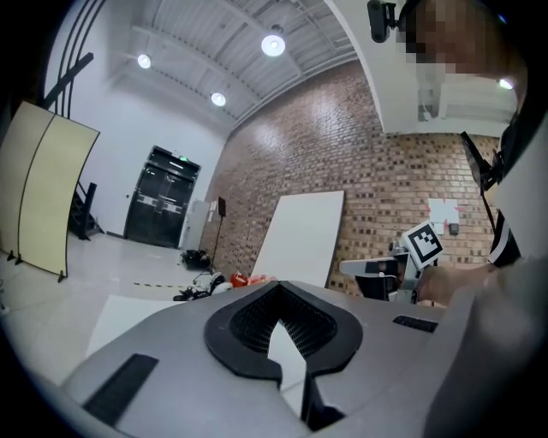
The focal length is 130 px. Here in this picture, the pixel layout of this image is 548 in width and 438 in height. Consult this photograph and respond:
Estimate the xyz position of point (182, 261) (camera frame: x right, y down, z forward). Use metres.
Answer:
(-2.446, 1.143, 2.853)

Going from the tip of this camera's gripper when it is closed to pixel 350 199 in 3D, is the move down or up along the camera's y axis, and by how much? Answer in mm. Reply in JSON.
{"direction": "up", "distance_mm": 242}

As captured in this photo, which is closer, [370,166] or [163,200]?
[370,166]

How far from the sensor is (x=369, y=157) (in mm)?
1190

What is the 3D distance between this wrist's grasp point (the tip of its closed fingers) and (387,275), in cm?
19.9

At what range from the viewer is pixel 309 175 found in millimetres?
1681

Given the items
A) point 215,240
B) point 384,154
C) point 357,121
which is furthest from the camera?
point 215,240

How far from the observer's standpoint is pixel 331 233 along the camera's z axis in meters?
1.139

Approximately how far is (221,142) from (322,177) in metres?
5.390

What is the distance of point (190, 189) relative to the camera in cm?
432.0

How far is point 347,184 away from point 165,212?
524.8 centimetres

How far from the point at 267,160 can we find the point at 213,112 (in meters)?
4.787

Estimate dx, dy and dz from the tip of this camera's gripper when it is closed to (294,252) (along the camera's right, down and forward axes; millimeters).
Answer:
(170, 308, 1183)

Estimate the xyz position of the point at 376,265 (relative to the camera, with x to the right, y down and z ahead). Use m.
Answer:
(0.173, 0.084, 0.185)

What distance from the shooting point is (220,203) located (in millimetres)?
2601

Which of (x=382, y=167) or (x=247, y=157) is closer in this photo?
(x=382, y=167)

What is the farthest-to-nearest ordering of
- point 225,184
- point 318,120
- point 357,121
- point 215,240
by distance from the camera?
point 225,184, point 215,240, point 318,120, point 357,121

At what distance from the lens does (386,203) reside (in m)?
1.000

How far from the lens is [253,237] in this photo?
6.907 feet

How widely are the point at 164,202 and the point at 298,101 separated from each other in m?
5.092

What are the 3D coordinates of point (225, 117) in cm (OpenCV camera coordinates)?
(-232.9, -457.4, 481.6)

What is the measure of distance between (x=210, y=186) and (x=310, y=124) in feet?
13.606

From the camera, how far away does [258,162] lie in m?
2.678

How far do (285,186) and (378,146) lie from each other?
1336 mm

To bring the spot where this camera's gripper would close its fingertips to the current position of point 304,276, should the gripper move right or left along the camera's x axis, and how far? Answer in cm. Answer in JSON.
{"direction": "right", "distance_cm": 24.2}

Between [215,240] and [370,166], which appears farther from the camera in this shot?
[215,240]

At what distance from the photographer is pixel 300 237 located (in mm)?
1333
